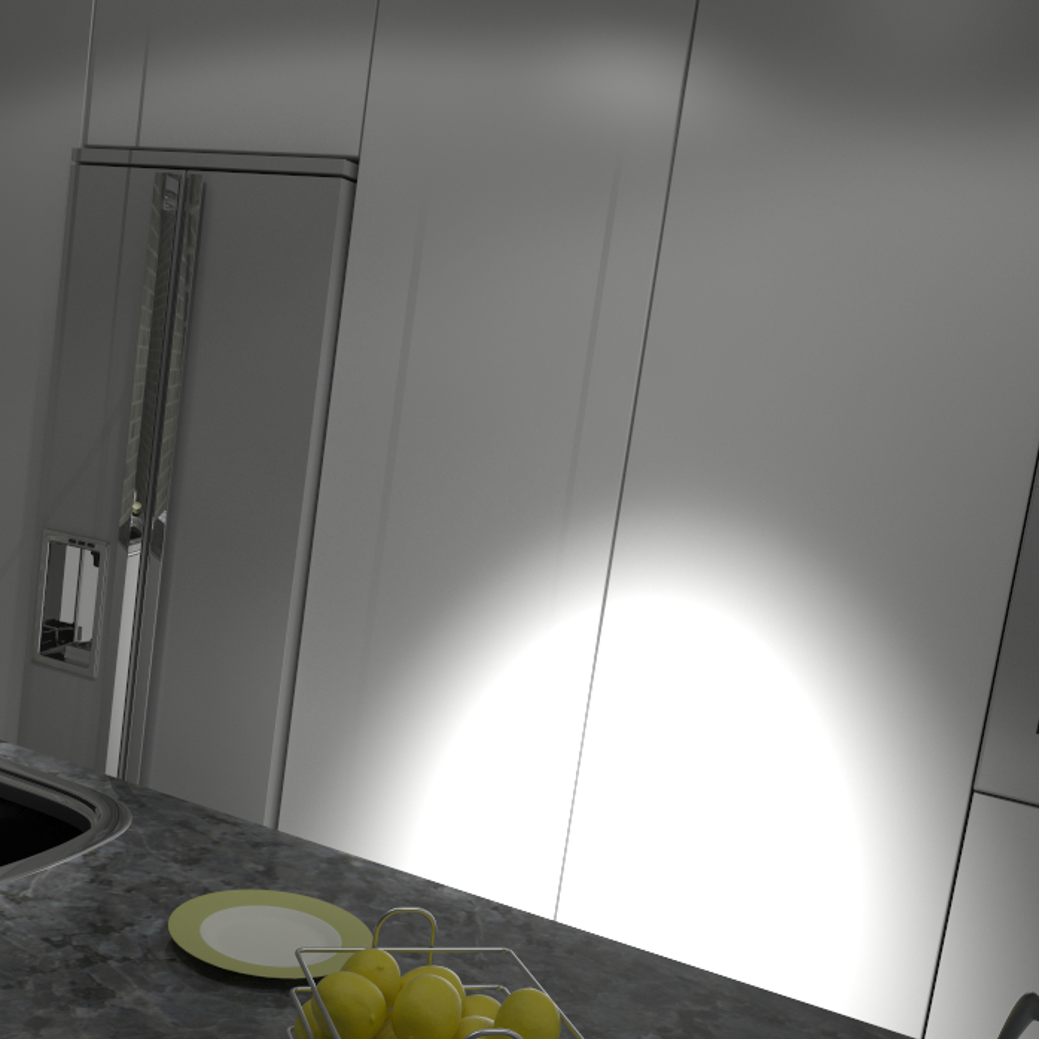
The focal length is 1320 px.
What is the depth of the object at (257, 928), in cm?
139.1
